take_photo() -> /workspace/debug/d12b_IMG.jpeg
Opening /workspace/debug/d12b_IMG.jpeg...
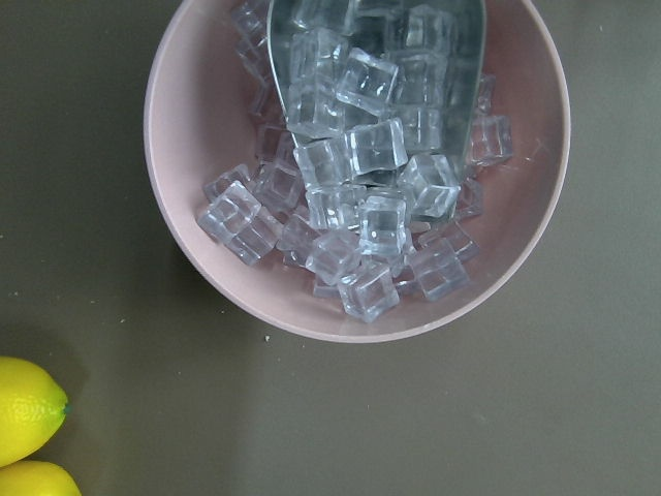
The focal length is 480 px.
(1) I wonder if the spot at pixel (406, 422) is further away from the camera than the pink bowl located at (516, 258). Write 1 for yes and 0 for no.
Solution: 1
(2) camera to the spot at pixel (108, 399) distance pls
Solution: about 329 mm
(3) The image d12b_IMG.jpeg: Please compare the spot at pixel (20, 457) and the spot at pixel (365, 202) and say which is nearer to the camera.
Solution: the spot at pixel (365, 202)
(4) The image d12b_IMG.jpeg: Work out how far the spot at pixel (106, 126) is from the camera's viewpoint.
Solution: about 318 mm
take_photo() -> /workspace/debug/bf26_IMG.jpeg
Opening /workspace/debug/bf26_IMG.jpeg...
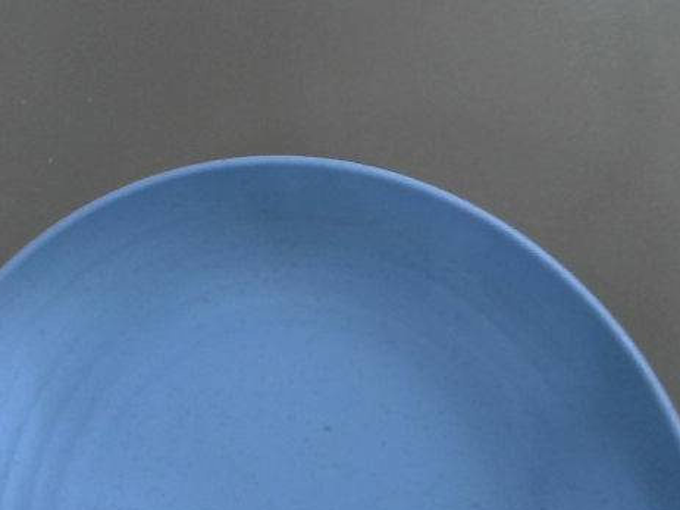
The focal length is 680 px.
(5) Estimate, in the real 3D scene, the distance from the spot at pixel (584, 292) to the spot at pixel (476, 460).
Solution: about 58 mm
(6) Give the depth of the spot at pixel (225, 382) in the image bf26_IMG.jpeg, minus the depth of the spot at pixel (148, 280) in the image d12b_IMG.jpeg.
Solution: -115 mm
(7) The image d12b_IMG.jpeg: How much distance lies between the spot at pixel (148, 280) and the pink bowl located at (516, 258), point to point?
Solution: about 234 mm
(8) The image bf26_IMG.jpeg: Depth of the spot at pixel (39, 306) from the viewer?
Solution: about 204 mm
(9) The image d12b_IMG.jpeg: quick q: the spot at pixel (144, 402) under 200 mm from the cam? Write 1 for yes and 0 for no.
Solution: 0
